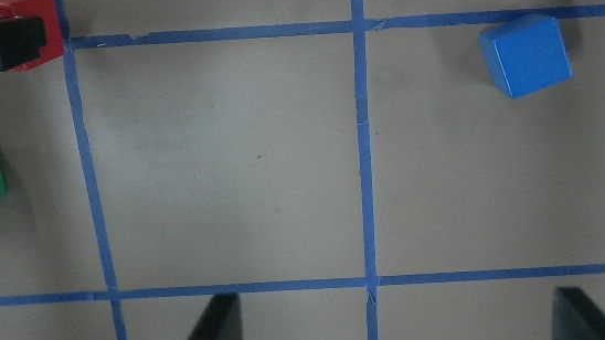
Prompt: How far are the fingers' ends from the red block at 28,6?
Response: about 35.9 cm

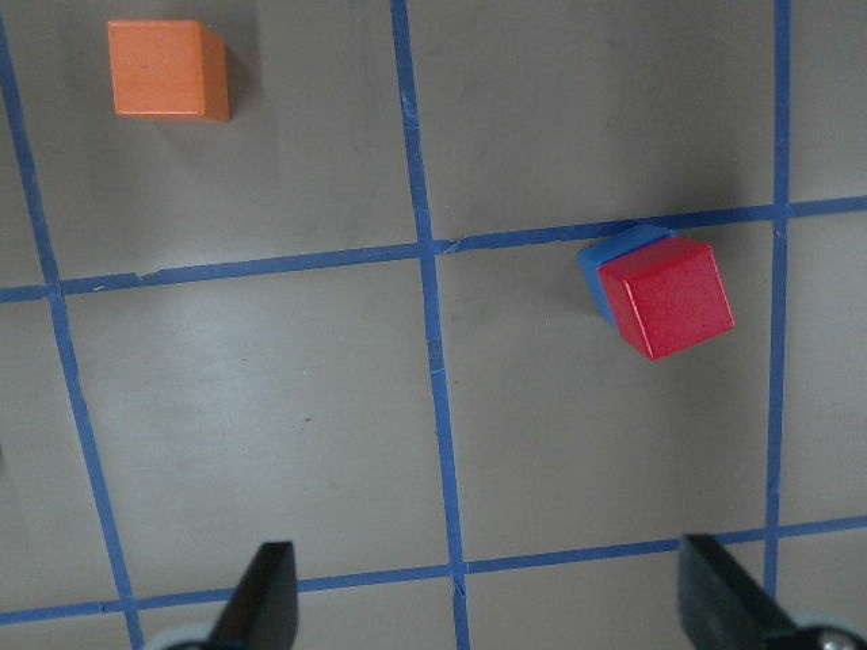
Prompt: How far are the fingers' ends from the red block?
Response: about 21.4 cm

